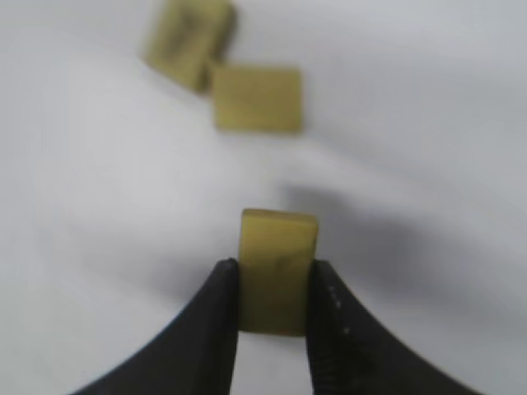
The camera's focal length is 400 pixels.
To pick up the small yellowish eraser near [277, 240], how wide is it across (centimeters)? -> Approx. 1.9 centimeters
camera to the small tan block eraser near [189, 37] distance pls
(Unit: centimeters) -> Approx. 16.2 centimeters
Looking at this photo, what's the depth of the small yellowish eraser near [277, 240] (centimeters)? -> Approx. 11.3 centimeters
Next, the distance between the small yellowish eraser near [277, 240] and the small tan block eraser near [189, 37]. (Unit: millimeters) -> Approx. 95 millimeters
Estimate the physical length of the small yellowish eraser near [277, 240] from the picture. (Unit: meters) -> Approx. 0.034 meters
